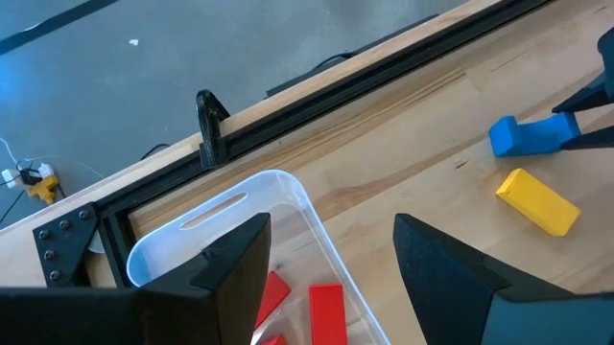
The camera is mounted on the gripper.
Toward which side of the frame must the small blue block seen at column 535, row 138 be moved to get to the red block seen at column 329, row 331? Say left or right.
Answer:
Left.
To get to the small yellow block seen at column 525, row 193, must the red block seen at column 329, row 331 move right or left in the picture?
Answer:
Right.
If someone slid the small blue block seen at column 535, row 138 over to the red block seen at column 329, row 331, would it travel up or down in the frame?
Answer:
Down.
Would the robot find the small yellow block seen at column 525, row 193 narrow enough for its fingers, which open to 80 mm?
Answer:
Yep.
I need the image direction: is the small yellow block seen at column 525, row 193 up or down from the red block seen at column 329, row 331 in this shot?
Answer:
Up.
